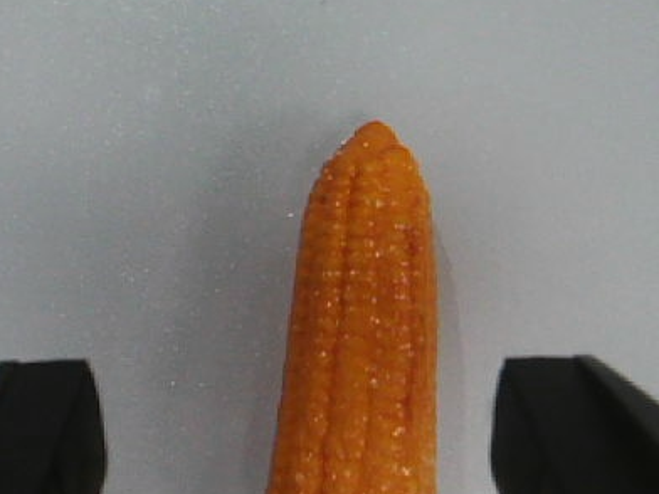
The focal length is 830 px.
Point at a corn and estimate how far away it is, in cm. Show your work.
Position in the image: (353, 380)
Endpoints: (287, 364), (438, 386)
Size in pixels = √((438 - 287)² + (386 - 364)²) = 153 px
Real size ≈ 4.1 cm
Depth = focal length · real size / size in pixels = 830 · 4.1 / 153 = 22.2 cm
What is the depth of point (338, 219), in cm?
23.1
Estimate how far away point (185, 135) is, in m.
0.275
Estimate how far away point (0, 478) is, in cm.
8.7
